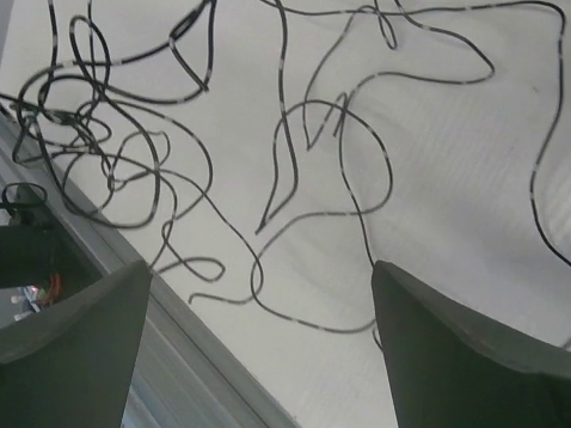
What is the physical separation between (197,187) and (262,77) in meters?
0.09

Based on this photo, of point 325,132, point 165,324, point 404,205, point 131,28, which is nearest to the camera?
point 404,205

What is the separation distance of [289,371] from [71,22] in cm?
40.3

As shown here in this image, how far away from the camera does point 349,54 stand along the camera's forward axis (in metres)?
0.27

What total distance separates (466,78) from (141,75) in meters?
0.27

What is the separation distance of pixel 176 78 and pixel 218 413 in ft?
0.82

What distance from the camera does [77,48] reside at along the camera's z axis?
45.2 cm

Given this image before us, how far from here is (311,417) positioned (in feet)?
0.91

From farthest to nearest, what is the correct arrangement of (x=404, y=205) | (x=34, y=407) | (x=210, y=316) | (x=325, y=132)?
(x=210, y=316)
(x=325, y=132)
(x=404, y=205)
(x=34, y=407)

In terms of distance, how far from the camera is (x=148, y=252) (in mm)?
378

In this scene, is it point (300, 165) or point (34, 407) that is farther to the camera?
point (300, 165)

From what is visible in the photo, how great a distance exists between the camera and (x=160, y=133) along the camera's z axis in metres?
0.37

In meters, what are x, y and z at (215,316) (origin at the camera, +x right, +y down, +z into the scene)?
(-0.050, 0.073, 0.329)

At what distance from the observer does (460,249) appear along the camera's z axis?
0.23 m

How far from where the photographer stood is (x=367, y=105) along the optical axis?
0.26 m

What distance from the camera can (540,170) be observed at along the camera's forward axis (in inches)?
8.13

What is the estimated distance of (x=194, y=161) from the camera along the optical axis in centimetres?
34.4

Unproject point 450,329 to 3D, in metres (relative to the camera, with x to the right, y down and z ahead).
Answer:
(0.033, 0.023, 0.093)

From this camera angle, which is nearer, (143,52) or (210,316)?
(210,316)

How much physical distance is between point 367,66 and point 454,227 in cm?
9.9

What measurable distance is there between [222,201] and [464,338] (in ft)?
0.83

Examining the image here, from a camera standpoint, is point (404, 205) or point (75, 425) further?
point (404, 205)

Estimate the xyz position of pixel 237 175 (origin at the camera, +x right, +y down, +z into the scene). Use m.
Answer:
(-0.033, -0.026, 0.317)
